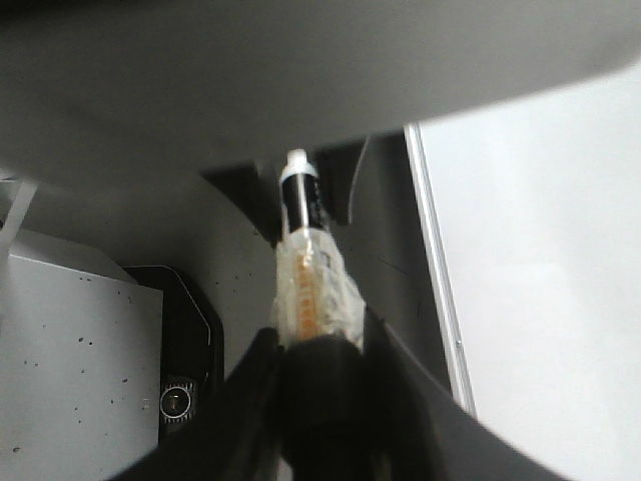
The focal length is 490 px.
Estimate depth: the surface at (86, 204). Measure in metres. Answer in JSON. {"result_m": 1.059}
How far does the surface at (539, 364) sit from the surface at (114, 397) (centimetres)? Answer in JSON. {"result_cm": 54.4}
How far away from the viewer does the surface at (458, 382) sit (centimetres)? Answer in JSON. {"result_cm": 38.5}
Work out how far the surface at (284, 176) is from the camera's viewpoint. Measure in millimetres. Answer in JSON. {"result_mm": 160}
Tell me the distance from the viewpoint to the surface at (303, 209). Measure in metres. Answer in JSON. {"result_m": 0.145}
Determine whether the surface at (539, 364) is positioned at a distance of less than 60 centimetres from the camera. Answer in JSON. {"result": true}
